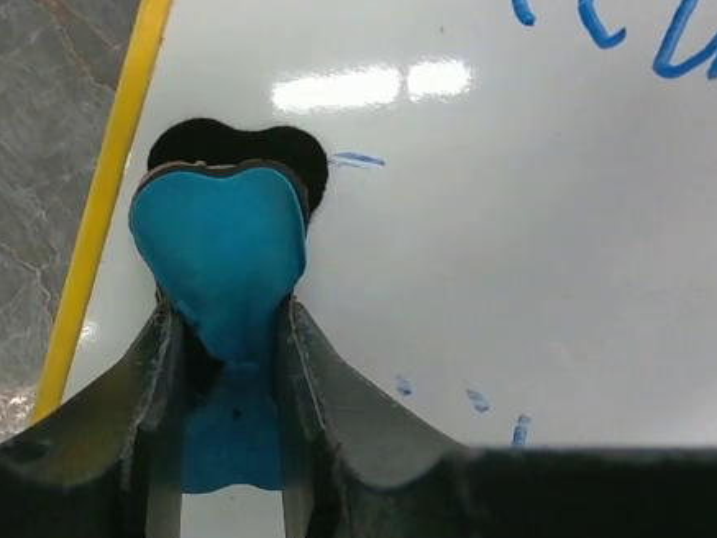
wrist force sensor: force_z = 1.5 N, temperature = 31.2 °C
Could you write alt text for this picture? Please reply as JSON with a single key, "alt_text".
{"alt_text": "A dark robot gripper holds a blue and black eraser over a whiteboard with blue marker strokes."}

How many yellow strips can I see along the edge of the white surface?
There is one yellow strip.

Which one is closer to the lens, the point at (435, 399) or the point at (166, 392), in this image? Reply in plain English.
the point at (166, 392)

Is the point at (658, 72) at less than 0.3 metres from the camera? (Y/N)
Y

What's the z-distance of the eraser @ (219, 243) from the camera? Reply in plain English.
Maybe 0.129 metres.

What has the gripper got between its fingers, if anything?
A blue and black eraser

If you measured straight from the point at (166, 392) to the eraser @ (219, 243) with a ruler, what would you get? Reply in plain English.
About 0.042 metres apart.

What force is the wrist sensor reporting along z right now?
The wrist sensor reports a z force of 1.5 N.

